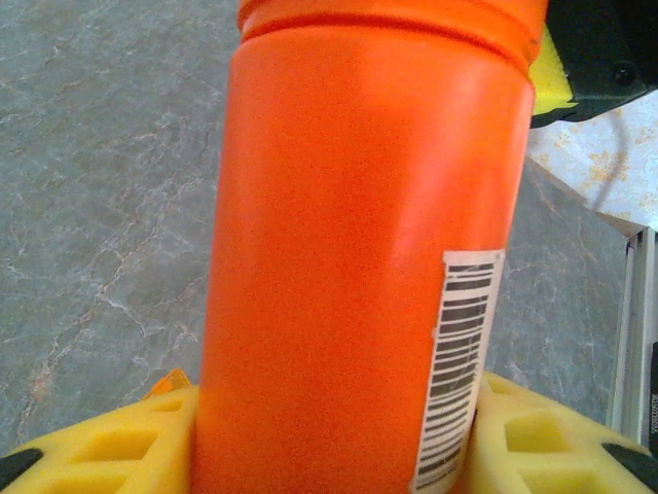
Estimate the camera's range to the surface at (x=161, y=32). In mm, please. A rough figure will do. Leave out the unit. 455
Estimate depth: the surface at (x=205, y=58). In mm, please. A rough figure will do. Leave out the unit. 454
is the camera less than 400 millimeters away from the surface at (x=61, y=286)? Yes
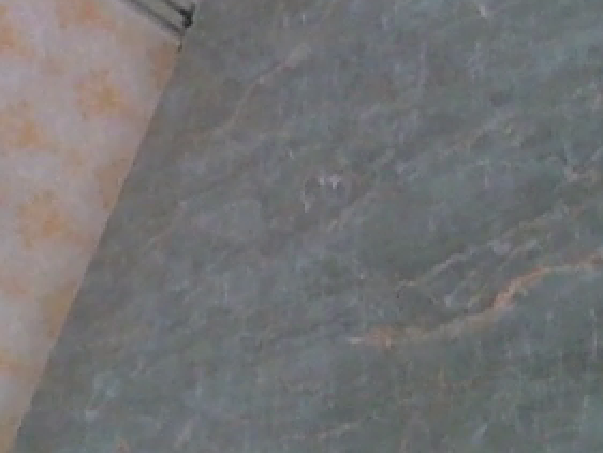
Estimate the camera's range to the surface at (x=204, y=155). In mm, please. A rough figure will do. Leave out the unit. 690
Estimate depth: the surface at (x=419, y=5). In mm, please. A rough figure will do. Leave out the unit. 566
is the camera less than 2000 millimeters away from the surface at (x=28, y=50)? Yes
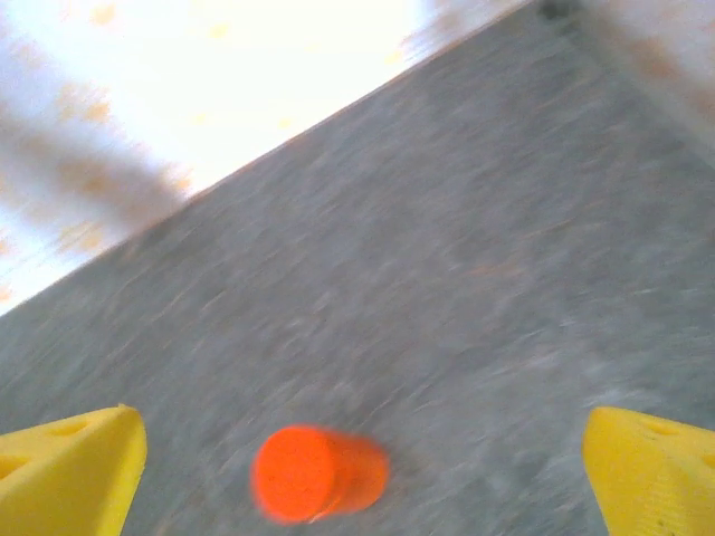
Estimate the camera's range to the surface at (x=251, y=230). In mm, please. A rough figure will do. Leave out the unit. 488
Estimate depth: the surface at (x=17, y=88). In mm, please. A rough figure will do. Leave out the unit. 387
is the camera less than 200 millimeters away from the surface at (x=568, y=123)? No
